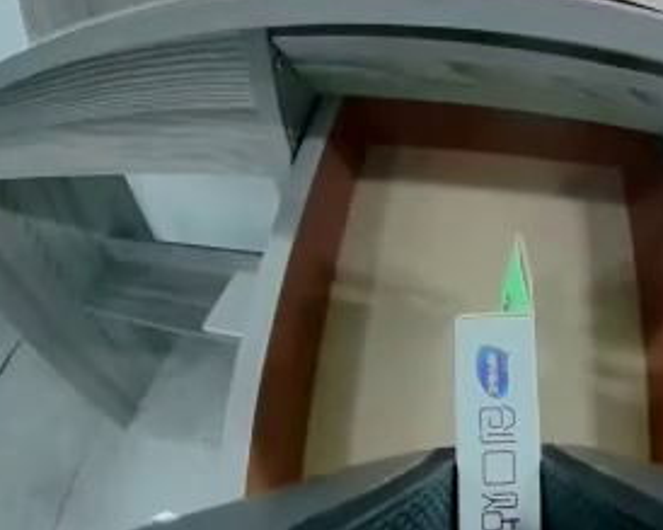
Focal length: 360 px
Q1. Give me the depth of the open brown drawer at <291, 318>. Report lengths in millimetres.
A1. 164 millimetres.

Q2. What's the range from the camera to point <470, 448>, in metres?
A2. 0.094 metres.

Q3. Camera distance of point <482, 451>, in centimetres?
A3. 9.2 centimetres.

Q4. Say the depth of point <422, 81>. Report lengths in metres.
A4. 0.157 metres.

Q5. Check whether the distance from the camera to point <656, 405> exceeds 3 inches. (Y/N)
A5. Y.

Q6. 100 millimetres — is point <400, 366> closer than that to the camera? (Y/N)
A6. N.

